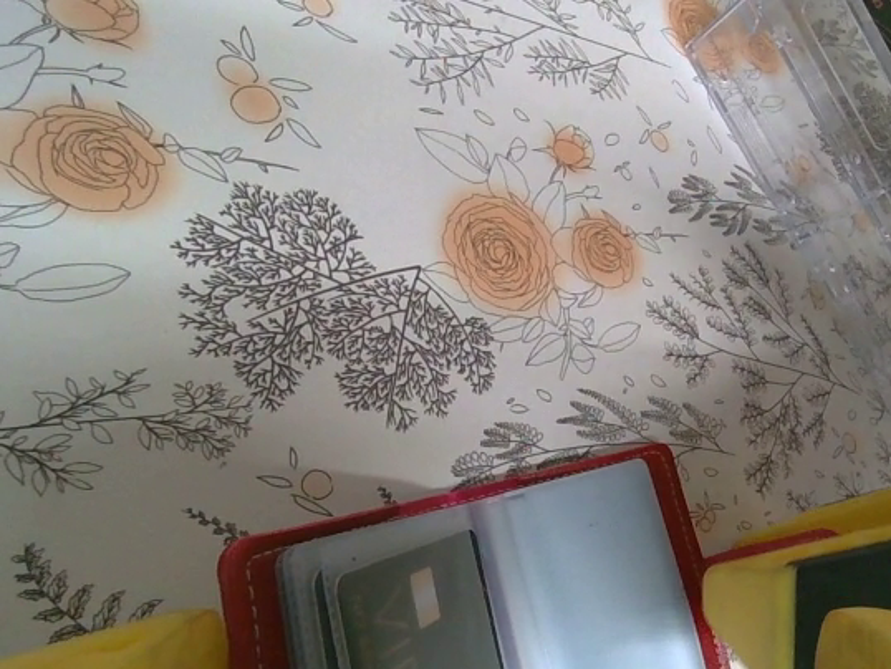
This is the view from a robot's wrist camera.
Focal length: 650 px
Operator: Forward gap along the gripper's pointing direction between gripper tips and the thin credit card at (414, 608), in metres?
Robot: 0.042
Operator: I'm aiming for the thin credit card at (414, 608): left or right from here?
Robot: left
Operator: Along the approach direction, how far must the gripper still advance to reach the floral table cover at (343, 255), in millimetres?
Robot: 103
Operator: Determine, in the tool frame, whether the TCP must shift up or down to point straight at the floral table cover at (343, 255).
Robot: up
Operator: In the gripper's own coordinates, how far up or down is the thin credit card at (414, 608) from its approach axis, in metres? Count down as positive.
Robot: 0.035
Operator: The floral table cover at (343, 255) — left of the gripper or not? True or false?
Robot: True
